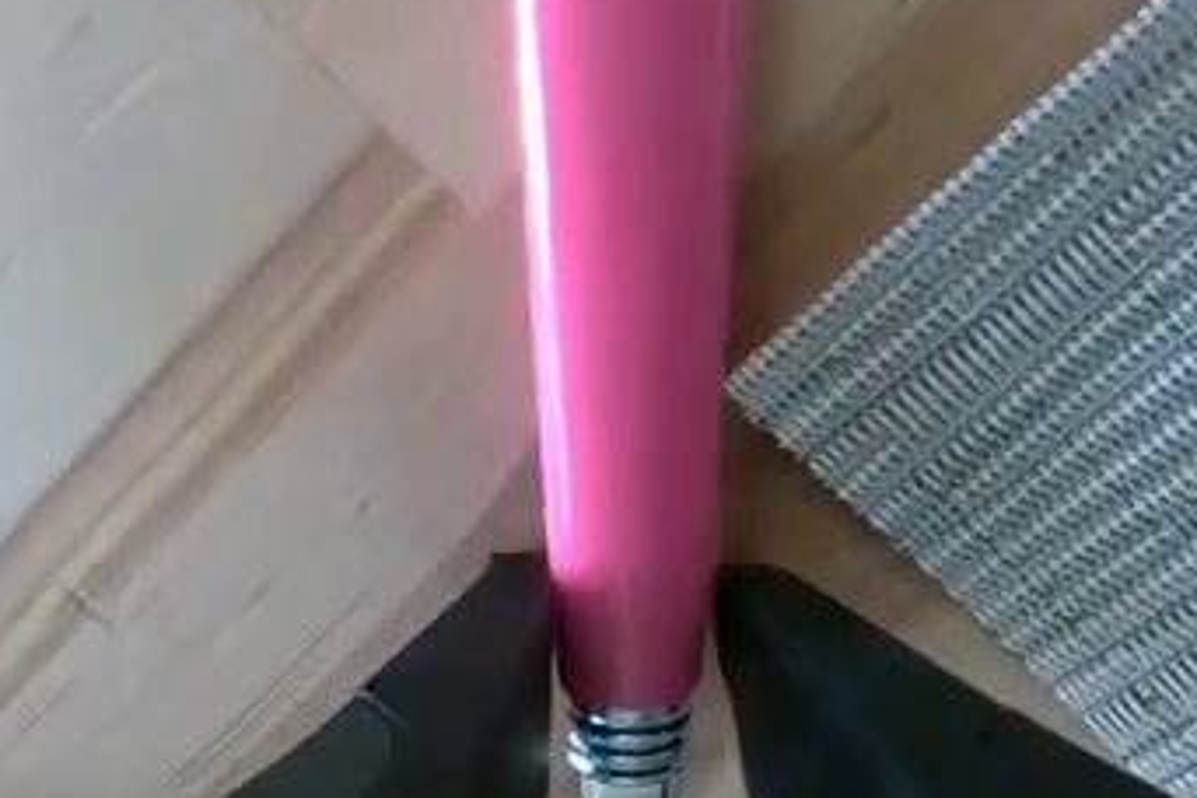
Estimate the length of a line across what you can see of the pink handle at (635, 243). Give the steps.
Real span ≈ 1.4 cm
Opposite edges: (530, 243), (729, 243)
Span in the image = 729 − 530 = 199 px
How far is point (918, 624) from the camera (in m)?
0.102
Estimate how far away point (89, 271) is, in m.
0.091
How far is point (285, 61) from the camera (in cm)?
8.4
